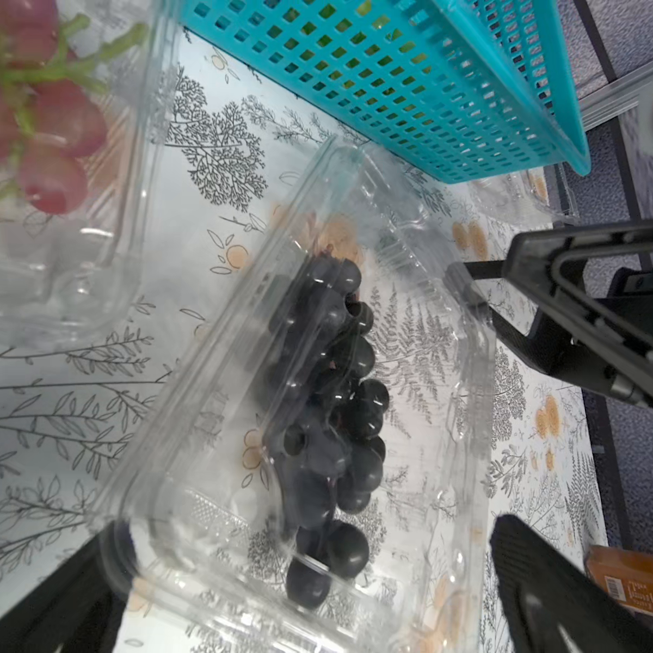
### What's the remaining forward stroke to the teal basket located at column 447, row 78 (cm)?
17.8 centimeters

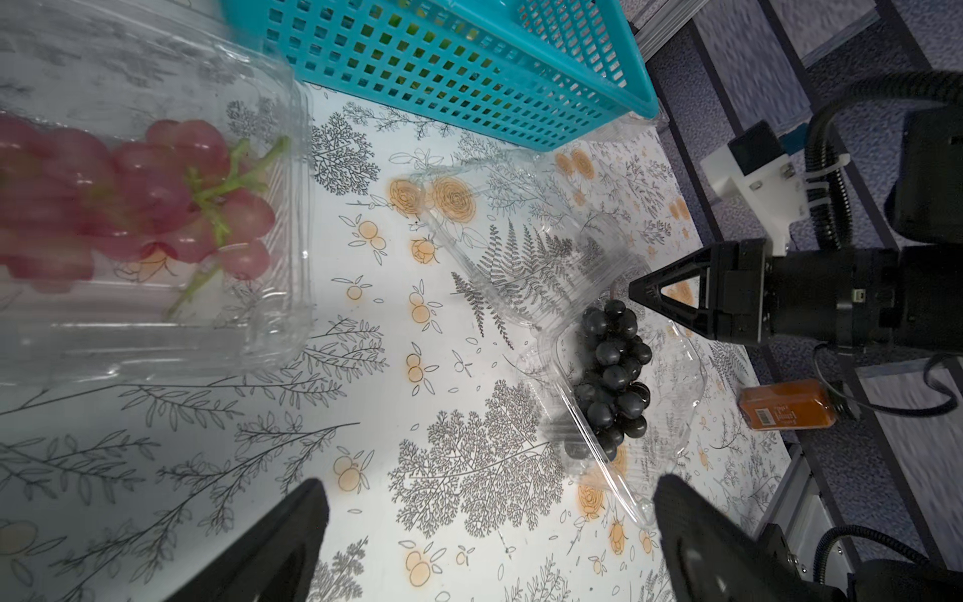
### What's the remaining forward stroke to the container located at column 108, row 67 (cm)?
13.3 centimeters

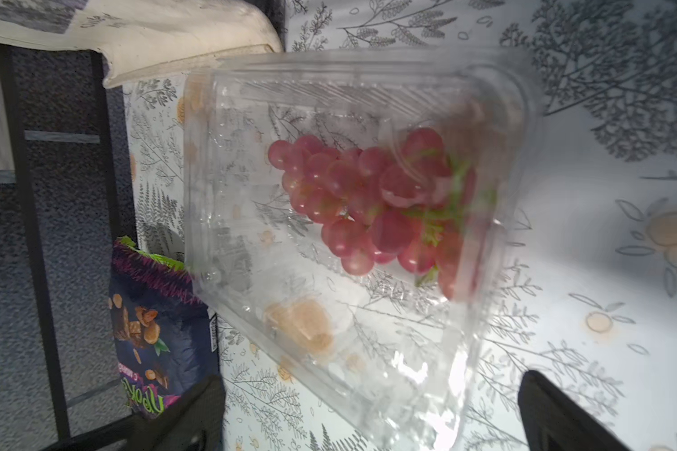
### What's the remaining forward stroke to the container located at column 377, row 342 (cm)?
7.8 centimeters

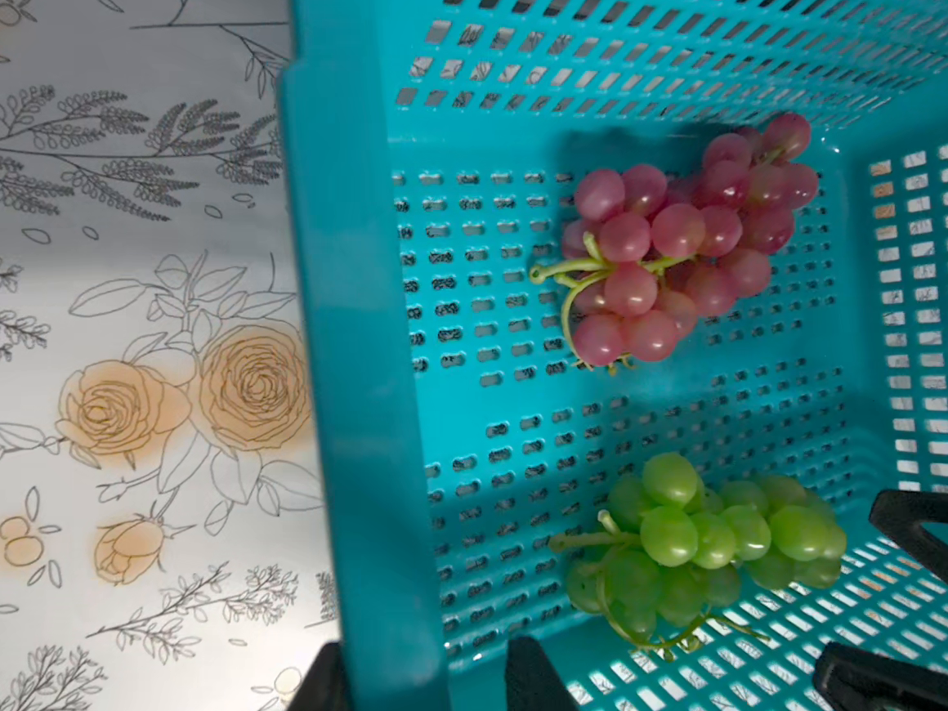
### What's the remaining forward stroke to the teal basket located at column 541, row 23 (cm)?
12.5 centimeters

